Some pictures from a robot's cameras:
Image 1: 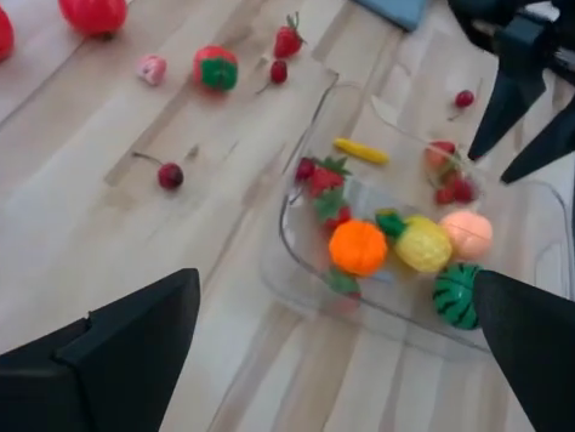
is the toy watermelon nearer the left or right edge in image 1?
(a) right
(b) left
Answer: a
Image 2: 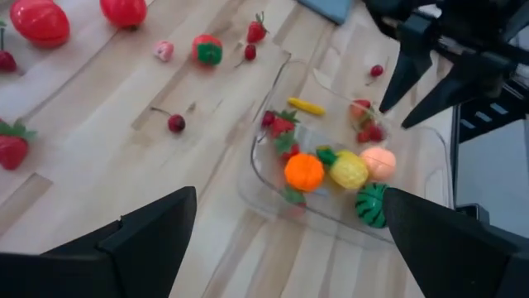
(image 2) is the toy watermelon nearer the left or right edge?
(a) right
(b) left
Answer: a
